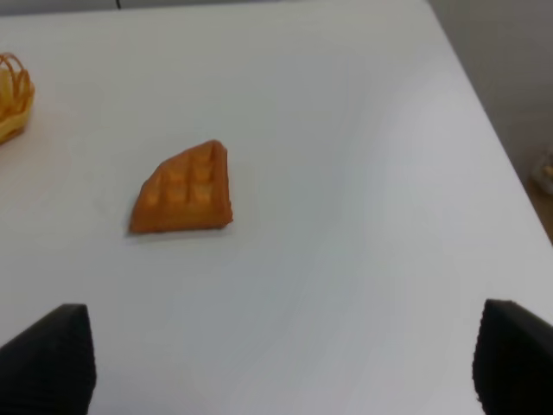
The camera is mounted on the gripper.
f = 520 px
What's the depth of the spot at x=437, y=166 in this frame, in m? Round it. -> It's roughly 0.51 meters from the lens.
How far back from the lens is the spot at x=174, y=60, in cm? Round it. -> Approximately 60 centimeters.
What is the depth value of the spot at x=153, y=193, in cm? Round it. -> Approximately 45 centimeters.
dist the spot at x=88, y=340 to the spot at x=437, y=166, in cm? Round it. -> About 44 centimeters.
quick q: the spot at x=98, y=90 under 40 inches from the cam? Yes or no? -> Yes.
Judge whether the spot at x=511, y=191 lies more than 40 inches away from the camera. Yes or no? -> No.
